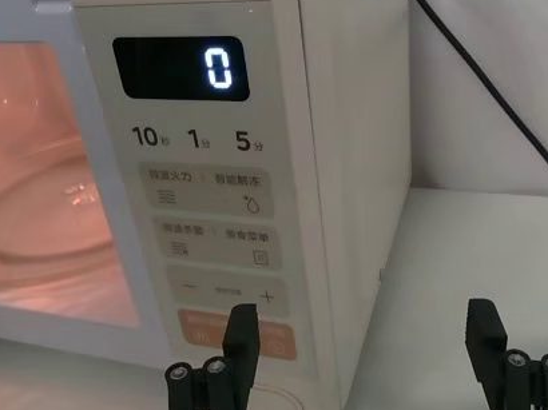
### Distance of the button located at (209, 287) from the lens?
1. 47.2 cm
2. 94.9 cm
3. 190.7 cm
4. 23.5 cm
4.

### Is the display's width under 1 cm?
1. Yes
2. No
2.

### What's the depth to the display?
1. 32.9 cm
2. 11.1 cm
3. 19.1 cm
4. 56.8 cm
3.

